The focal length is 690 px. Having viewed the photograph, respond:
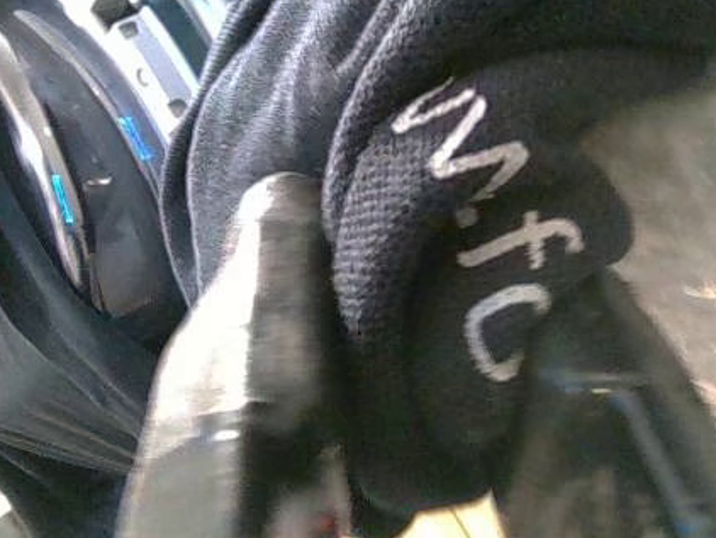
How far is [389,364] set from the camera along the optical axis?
0.209 feet

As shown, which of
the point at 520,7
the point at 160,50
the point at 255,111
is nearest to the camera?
the point at 520,7

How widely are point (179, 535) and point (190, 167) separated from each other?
83 mm

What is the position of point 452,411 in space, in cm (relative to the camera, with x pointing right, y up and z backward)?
(0.9, -1.3, -6.4)

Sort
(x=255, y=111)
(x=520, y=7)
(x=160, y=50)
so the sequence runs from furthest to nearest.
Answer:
(x=160, y=50)
(x=255, y=111)
(x=520, y=7)

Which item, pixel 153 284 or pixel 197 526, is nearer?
pixel 197 526

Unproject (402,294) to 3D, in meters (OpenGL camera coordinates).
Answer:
(0.004, -0.002, -0.061)

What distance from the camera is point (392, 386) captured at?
65 millimetres

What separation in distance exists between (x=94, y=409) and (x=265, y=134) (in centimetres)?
34.5

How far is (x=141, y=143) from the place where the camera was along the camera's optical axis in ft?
1.24

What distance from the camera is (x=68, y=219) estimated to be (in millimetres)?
384

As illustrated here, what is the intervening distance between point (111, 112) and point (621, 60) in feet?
1.20

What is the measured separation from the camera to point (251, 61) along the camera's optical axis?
11.1 cm

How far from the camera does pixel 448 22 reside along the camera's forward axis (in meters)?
0.06

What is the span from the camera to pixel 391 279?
6.0cm

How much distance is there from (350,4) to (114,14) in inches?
13.76

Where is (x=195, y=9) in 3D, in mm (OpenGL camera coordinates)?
(-88, 142, -364)

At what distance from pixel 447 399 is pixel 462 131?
24mm

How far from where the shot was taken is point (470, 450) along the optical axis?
2.63 inches

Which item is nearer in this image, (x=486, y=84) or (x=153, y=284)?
(x=486, y=84)

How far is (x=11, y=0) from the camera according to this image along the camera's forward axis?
412mm

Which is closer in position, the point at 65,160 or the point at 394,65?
the point at 394,65

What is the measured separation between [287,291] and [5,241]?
386 millimetres
